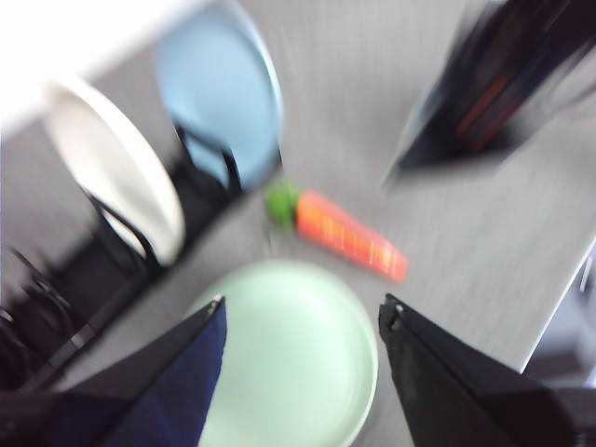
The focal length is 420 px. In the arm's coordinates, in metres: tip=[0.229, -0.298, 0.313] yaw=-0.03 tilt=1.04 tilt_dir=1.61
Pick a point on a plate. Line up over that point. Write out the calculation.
Plate: pixel (292, 358)
Going straight down, the gripper lands: below the picture
Offset right in the picture ≈ -0.046 m
Offset up in the picture ≈ 0.101 m
Picture right, in the arm's axes = (cos(yaw), sin(yaw)) = (cos(-0.03), sin(-0.03)) = (1.000, -0.030)
Picture up, in the arm's axes = (-sin(yaw), cos(yaw)) = (0.030, 1.000)
Move = offset right · picture right + offset up · picture up = -0.046 · (1.000, -0.030) + 0.101 · (0.030, 1.000) = (-0.043, 0.102) m
New position = tip + move = (0.229, -0.298) + (-0.043, 0.102) = (0.186, -0.196) m
Distance to move = √((-0.043)² + 0.102²) = 0.111 m
Lined up to begin with (within 0.02 m)? 0.111 ≥ 0.02, so no
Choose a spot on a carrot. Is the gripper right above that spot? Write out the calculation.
Carrot: pixel (349, 235)
Going straight down, the gripper lands: below the picture
Offset right in the picture ≈ 0.021 m
Offset up in the picture ≈ 0.232 m
Picture right, in the arm's axes = (cos(yaw), sin(yaw)) = (cos(-0.03), sin(-0.03)) = (1.000, -0.030)
Picture up, in the arm's axes = (-sin(yaw), cos(yaw)) = (0.030, 1.000)
Move = offset right · picture right + offset up · picture up = 0.021 · (1.000, -0.030) + 0.232 · (0.030, 1.000) = (0.028, 0.231) m
New position = tip + move = (0.229, -0.298) + (0.028, 0.231) = (0.257, -0.067) m
Distance to move = √(0.028² + 0.231²) = 0.233 m
Lined up (within 0.02 m)? 0.233 ≥ 0.02, so no
